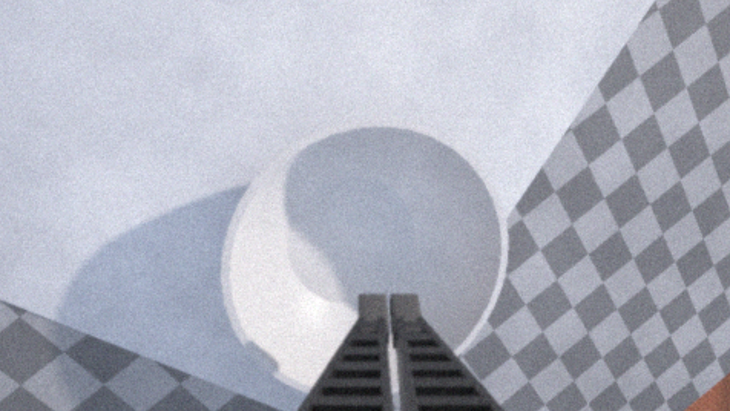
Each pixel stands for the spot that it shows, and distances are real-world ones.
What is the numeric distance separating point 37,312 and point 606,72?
26.8 centimetres

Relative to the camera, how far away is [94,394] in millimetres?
189

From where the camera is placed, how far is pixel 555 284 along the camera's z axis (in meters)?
0.241

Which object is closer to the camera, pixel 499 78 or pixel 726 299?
pixel 499 78

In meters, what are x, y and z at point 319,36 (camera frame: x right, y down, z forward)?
(-0.018, -0.066, 0.181)

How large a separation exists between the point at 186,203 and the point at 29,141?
5.6cm

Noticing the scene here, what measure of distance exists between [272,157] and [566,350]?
193mm

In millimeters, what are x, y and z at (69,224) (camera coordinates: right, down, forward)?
(-112, 7, 172)

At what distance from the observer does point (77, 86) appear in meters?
0.163

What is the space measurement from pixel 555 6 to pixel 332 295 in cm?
16.1

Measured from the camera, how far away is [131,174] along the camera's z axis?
0.174 metres

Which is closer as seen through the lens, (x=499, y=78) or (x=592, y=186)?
(x=499, y=78)

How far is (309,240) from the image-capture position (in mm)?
194

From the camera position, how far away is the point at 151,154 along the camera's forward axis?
0.174m

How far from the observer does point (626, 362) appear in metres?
0.269

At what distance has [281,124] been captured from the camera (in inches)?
7.27
